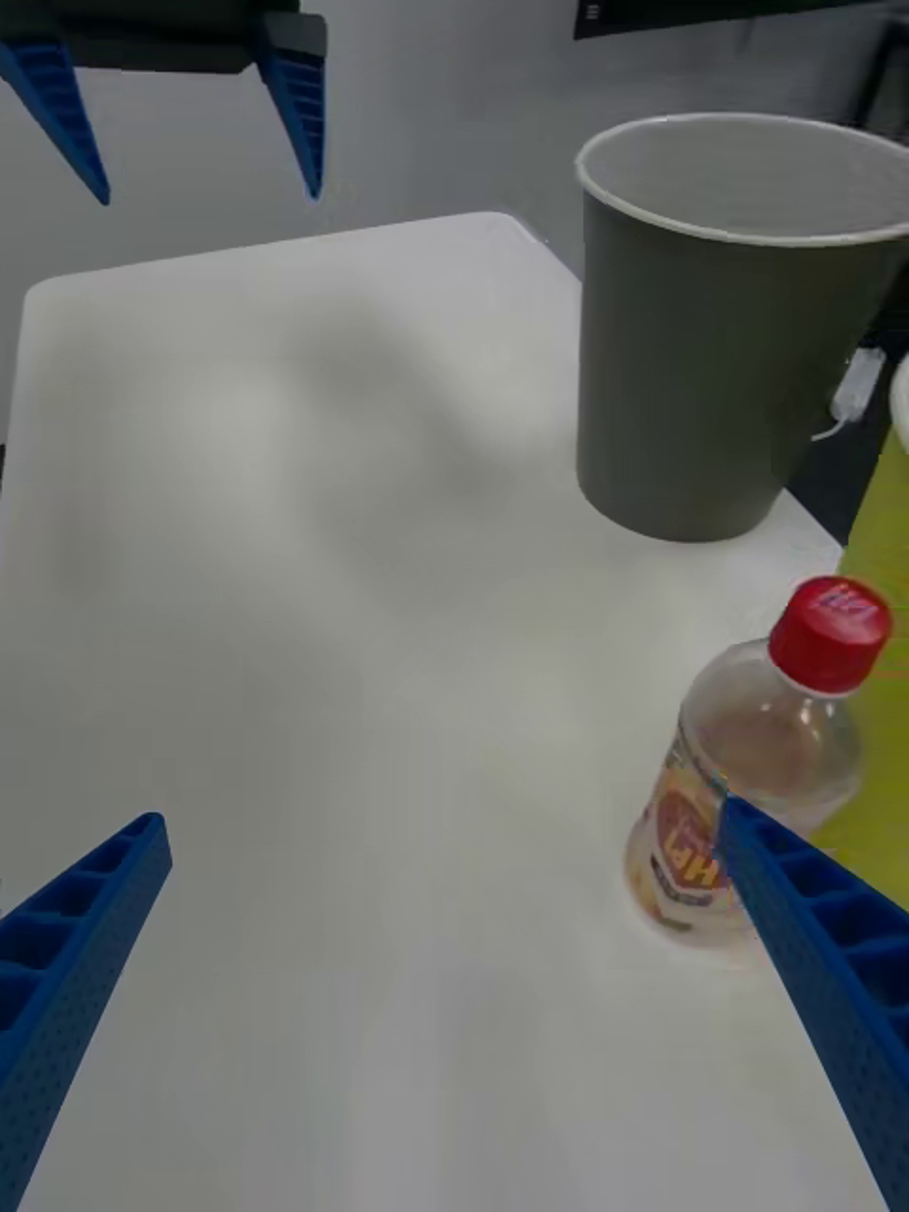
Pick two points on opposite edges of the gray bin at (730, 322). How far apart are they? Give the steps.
Actual size ≈ 28.6 cm
Edges: (742, 114), (742, 533)
Size in pixels = 533 − 114 = 419 px
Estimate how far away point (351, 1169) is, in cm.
30.3
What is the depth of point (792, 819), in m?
0.262
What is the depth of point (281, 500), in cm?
59.4
